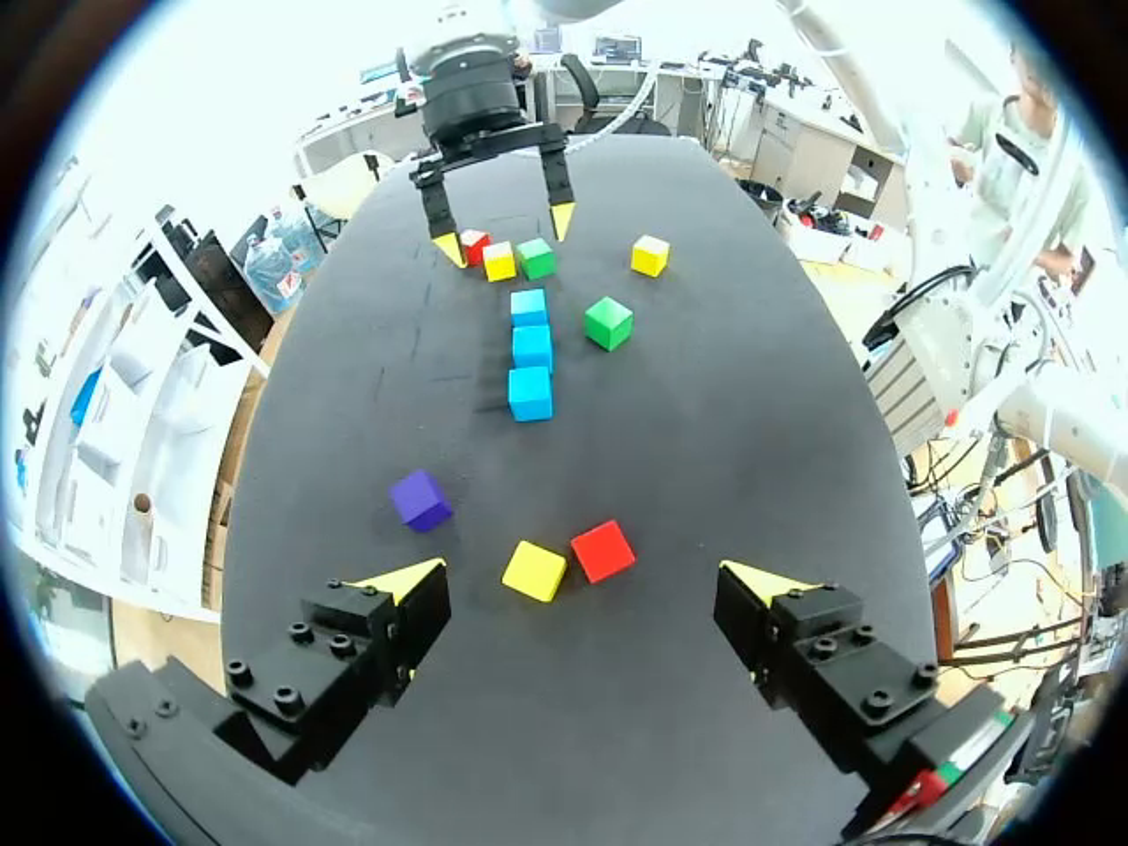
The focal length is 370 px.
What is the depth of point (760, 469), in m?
0.269
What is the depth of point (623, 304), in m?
0.352
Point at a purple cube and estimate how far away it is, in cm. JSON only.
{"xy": [416, 494], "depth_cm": 23.6}
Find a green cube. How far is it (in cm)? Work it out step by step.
Location: (608, 321)
Endpoints: (592, 340), (624, 307)
Apparent size = √((624 − 592)² + (340 − 307)²) = 46 px
Physical size ≈ 4.0 cm
Depth = focal length × physical size / apparent size = 370 × 4.0 / 46 = 32.2 cm
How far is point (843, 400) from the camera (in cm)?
29.6
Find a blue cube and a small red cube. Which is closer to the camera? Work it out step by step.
Blue cube: at (531, 383), depth ≈ 27.5 cm
Small red cube: at (605, 554), depth ≈ 21.7 cm
Comparison: 21.7 < 27.5
Closer: small red cube
